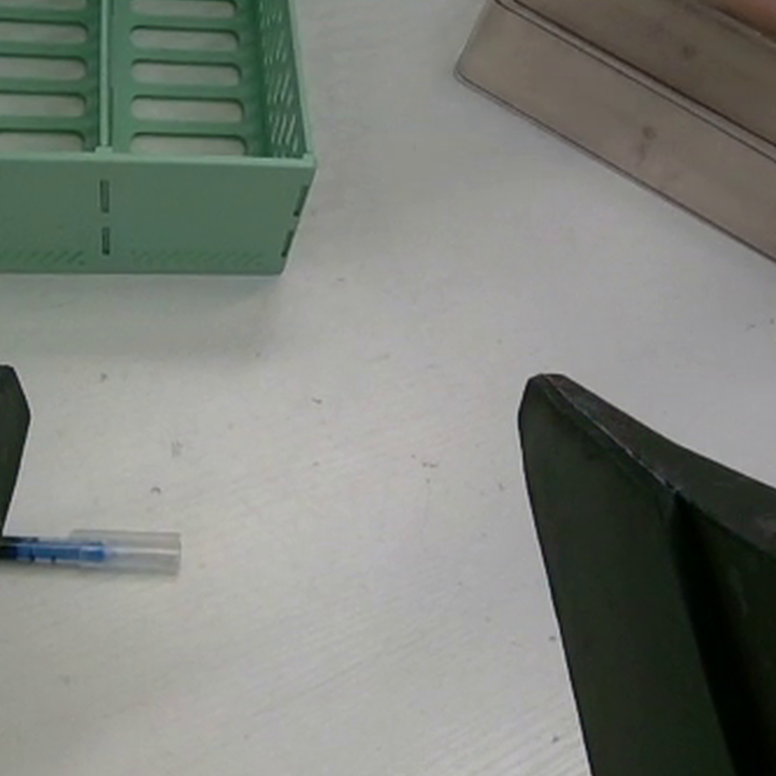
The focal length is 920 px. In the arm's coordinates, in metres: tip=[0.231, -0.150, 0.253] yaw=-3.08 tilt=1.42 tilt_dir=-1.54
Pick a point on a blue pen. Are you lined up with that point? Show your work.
Blue pen: at (149, 554)
Spot straight below the gripper: (170, 640)
Error right in the picture ≈ -0.011 m
Error up in the picture ≈ 0.033 m
Picture right, in the arm's axes = (cos(yaw), sin(yaw)) = (cos(-3.08), sin(-3.08)) = (-0.998, -0.062)
Picture up, in the arm's axes = (-sin(yaw), cos(yaw)) = (0.062, -0.998)
Move = error right * picture right + error up * picture up = -0.011 * (-0.998, -0.062) + 0.033 * (0.062, -0.998) = (0.013, -0.032) m
Target = tip + move = (0.231, -0.150) + (0.013, -0.032) = (0.244, -0.182) m
Length of the move = sqrt(0.013^2 + (-0.032)^2) = 0.035 m
Lined up (within 0.02 m)? 0.035 >= 0.02, so no
